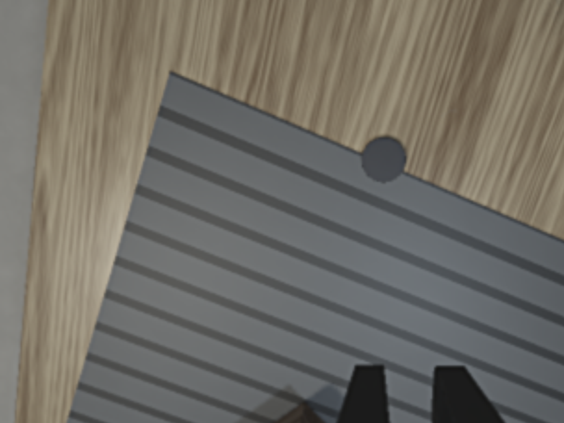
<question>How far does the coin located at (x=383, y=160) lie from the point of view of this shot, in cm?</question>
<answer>30.4 centimetres</answer>
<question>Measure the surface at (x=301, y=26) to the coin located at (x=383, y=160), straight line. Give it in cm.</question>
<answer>8.1 centimetres</answer>
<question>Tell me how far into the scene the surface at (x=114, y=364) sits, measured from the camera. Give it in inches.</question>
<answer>14.3 inches</answer>
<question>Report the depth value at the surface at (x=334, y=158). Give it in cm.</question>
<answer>31.0 centimetres</answer>
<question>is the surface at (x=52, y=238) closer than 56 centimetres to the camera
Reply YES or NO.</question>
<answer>YES</answer>
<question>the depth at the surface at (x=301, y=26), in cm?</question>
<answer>29.7 centimetres</answer>
